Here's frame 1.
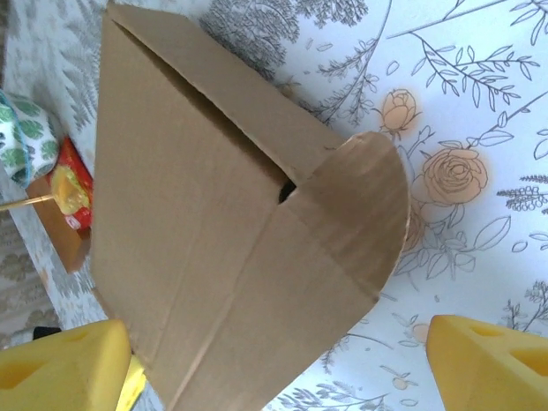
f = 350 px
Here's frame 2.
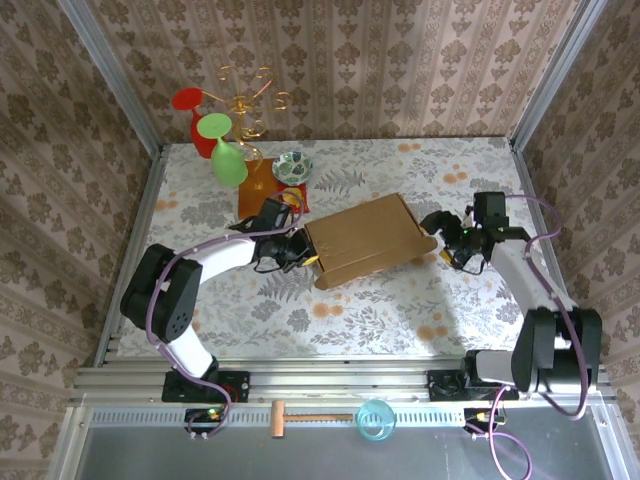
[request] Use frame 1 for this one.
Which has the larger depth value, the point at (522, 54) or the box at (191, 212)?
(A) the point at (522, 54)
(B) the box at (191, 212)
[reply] B
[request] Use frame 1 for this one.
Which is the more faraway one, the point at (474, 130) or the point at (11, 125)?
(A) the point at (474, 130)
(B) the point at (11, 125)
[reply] B
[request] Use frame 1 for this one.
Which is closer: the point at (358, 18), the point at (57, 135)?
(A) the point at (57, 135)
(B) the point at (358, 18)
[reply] B
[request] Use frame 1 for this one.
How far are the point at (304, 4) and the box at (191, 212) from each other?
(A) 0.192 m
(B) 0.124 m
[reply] B
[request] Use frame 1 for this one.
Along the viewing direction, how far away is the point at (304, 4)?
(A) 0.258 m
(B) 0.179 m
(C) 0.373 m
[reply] B
